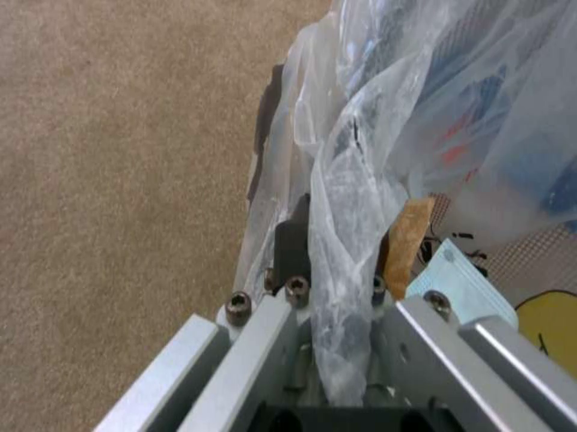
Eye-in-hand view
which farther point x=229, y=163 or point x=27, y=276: Point x=229, y=163
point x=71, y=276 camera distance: 11.9 in
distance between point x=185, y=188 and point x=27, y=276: 6.8 in
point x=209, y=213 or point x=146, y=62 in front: Point x=209, y=213
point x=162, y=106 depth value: 16.4 in
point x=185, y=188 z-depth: 14.9 in
